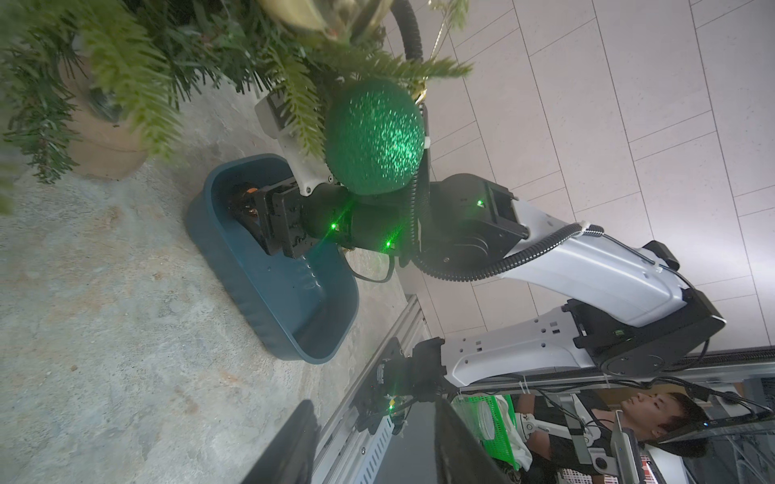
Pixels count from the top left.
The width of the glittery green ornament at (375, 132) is 0.06 metres.
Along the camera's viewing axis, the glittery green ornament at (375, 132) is 0.15 metres out.
